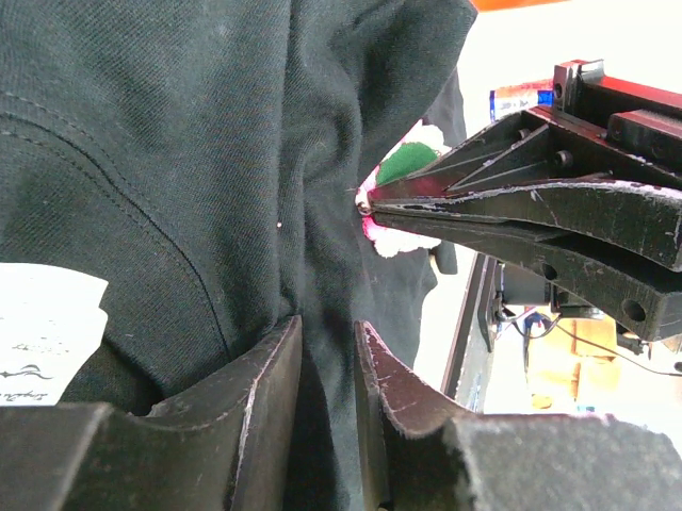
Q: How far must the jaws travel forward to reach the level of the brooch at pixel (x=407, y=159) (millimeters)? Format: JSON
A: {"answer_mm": 90}
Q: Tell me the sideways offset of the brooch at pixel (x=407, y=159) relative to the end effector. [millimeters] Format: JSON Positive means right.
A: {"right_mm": 38}
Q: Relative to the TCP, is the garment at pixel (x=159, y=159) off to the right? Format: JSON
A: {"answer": false}
